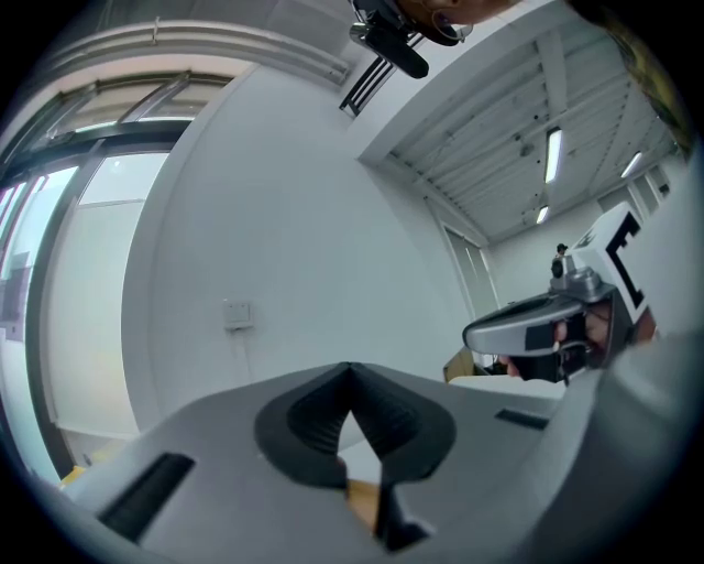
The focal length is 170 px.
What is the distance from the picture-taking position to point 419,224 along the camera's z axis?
55.89 inches

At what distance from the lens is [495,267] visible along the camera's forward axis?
3791 mm

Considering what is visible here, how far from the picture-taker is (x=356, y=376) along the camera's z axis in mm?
95

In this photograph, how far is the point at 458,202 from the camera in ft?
7.52

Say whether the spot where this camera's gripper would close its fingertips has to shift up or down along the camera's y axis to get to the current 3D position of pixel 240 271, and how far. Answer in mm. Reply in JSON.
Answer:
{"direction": "up", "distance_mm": 93}

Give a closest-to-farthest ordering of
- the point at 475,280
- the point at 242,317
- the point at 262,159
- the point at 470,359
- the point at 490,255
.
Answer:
the point at 242,317, the point at 262,159, the point at 470,359, the point at 475,280, the point at 490,255

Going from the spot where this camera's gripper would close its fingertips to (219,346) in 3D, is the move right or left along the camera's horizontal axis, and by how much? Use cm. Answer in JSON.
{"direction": "left", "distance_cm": 38.8}

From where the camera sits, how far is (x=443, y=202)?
196.3 cm

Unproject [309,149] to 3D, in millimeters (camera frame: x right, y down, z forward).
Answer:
(-263, -868, 888)

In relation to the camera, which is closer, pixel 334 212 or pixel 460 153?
pixel 334 212

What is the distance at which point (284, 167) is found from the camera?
724 millimetres

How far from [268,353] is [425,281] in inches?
41.94

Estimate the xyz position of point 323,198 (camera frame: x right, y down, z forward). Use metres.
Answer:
(-0.139, -0.444, 0.811)

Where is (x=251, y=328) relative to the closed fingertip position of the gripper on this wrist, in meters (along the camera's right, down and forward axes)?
(-0.316, 0.088, 0.354)

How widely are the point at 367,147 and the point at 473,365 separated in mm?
2090

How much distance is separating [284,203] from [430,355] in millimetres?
1154

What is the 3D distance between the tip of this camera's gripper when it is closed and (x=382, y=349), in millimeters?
679

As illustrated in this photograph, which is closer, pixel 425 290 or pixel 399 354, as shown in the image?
pixel 399 354

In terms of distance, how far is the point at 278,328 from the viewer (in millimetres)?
512

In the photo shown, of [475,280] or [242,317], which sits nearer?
[242,317]

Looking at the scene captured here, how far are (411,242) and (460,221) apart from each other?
6.808 ft

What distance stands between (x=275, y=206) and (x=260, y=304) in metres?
0.42

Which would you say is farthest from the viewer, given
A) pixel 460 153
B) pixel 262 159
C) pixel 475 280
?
pixel 475 280

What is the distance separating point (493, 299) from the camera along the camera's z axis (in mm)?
3319

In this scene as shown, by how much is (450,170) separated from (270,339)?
2.46m

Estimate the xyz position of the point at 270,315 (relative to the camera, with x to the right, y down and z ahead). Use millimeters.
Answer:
(-263, 106, 509)

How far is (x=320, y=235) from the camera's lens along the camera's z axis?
0.73 metres
